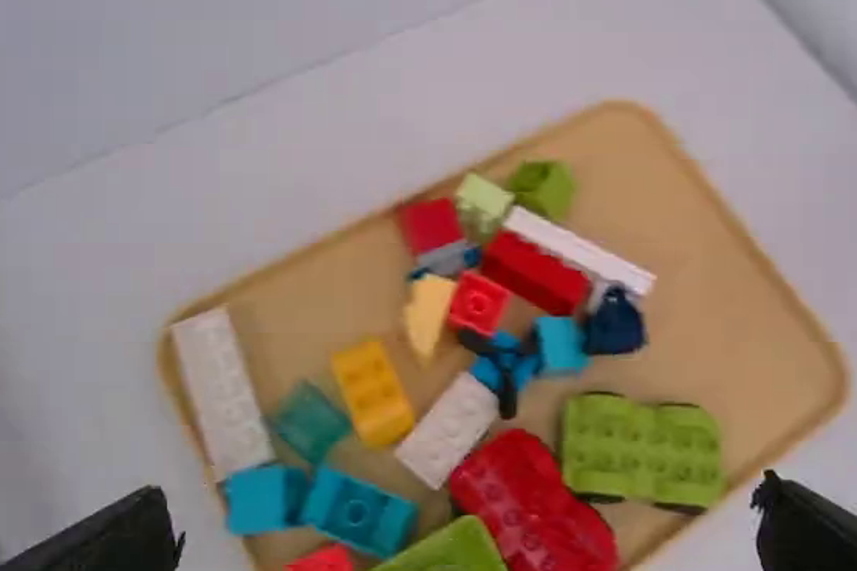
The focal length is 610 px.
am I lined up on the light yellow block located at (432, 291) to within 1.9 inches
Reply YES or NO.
NO
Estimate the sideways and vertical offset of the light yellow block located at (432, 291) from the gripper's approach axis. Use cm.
left: 2.0, down: 8.3
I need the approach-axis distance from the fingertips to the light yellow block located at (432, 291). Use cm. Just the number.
25.6
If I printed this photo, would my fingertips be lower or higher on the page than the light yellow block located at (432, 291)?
lower
